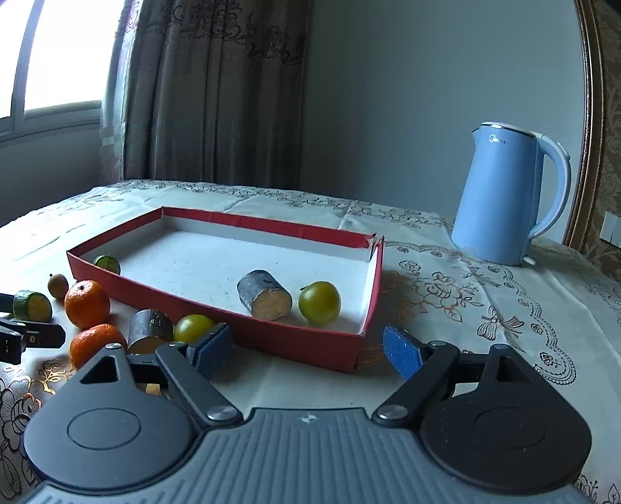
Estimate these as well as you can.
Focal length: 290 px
Which has the lower depth value, the light blue kettle @ (504, 197) or the green tomato @ (320, 302)? Answer in a sentence. -> It's the green tomato.
How much distance lies between the light blue kettle @ (504, 197) and the green tomato @ (320, 302), point to point? Tell me briefly. -> Estimated: 36.5 centimetres.
i need the depth for the dark-skinned chunk @ (265, 295)
Tell me briefly. -> Looks like 22.4 centimetres.
I wonder if the point at (448, 261) is further away from the camera than the point at (526, 340). Answer yes or no. -> Yes
Estimate how far from the lens the point at (323, 236) is. Tell me briefly. -> Maybe 35.7 centimetres.
Depth of the point at (102, 310) from the viewer? Answer in a sentence. -> It's about 19.5 centimetres away.
i need the depth for the point at (211, 69)
Tell me briefly. -> 85.1 centimetres or so.
